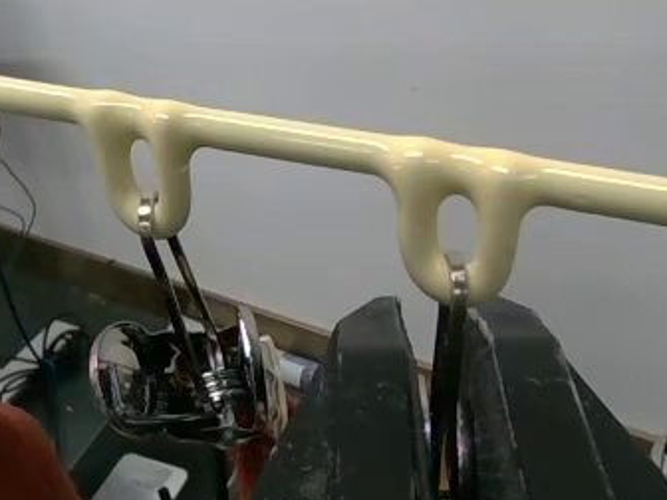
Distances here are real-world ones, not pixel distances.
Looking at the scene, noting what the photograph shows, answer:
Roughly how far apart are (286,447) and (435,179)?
4.0 centimetres

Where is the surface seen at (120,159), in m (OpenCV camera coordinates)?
(-0.032, -0.014, 0.118)

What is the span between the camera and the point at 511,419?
71 millimetres

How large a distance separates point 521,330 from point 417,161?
2.5 cm

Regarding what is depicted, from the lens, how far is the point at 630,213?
0.301 ft

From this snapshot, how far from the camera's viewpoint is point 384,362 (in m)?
0.08

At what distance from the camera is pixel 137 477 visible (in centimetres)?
106.1

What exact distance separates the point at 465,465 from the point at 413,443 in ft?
0.05

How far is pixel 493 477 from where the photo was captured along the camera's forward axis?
0.07 metres

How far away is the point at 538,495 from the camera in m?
0.06

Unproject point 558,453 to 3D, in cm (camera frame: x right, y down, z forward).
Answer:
(1.9, 1.8, 6.7)

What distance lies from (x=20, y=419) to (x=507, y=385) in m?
0.17

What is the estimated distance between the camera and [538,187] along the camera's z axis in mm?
93

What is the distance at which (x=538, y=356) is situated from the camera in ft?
0.26

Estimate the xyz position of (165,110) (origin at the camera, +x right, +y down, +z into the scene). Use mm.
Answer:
(-24, -20, 112)

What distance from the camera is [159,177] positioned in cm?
11.8
